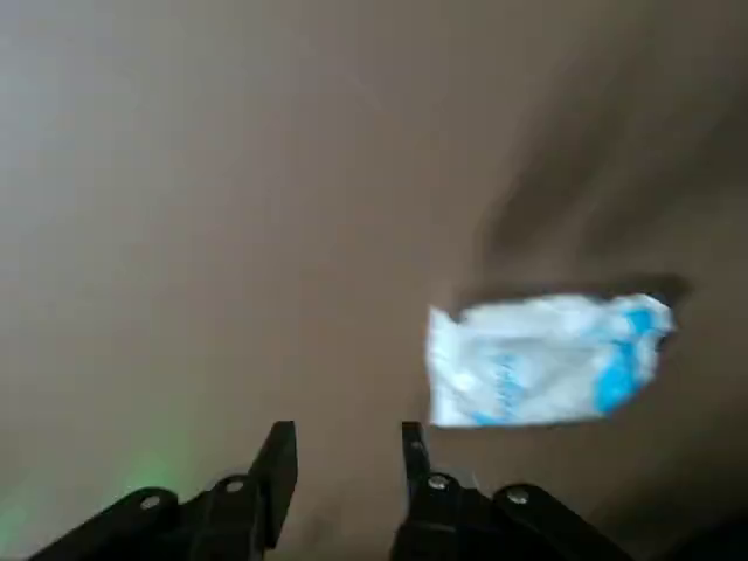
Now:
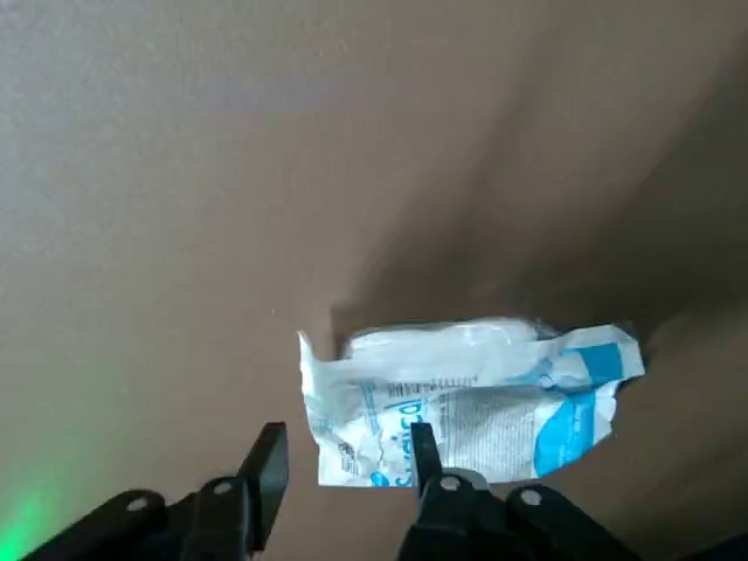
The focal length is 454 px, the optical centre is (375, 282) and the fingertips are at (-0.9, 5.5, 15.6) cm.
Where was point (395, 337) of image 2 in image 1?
[497, 309]
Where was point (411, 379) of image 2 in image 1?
[508, 339]
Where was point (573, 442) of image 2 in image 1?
[624, 386]
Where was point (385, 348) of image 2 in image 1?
[489, 318]
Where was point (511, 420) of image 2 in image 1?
[577, 367]
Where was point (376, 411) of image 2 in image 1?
[482, 364]
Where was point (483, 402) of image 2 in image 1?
[557, 353]
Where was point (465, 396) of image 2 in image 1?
[545, 350]
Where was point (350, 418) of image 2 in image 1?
[461, 366]
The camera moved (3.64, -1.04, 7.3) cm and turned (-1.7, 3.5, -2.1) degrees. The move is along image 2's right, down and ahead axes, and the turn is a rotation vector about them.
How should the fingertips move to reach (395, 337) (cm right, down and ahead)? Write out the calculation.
In image 1: (497, 309)
Lens distortion: small
Without the rotation = (497, 309) rotated by (1.7, -3.5, 2.1) degrees = (467, 299)
Shift in x = 467 - 395 = 72 px
Pixels from centre = 467 - 375 = 92 px
Depth = (focal length * move right - pixels from centre * move ahead) / shift = (454 * 3.64 - 92 * 7.3) / 72 = (1652.56 - 671.6) / 72 = 980.96 / 72 = 13.6 cm
Right of the camera = (x - centre x) * depth / focal length = (395 - 375) * 13.6 / 454 = 0.6 cm
Down from the camera = (y - centre y) * depth / focal length = (337 - 282) * 13.6 / 454 = 1.6 cm
Offset = (right, down, depth) - fingertips = (0.6, 1.6, 13.6) - (-0.9, 5.5, 15.6) = (1.5, -3.9, -2.0) cm
Would closing now pinch that exact spot? no
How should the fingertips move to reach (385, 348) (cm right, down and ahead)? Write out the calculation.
In image 1: (489, 318)
Lens distortion: small
Without the rotation = (489, 318) rotated by (1.7, -3.5, 2.1) degrees = (459, 308)
Shift in x = 459 - 385 = 74 px
Pixels from centre = 459 - 375 = 84 px
Depth = (focal length * move right - pixels from centre * move ahead) / shift = (454 * 3.64 - 84 * 7.3) / 74 = (1652.56 - 613.2) / 74 = 1039.36 / 74 = 14.0 cm
Right of the camera = (x - centre x) * depth / focal length = (385 - 375) * 14.0 / 454 = 0.3 cm
Down from the camera = (y - centre y) * depth / focal length = (348 - 282) * 14.0 / 454 = 2.0 cm
Offset = (right, down, depth) - fingertips = (0.3, 2.0, 14.0) - (-0.9, 5.5, 15.6) = (1.2, -3.5, -1.6) cm
Would closing now pinch that exact spot? no
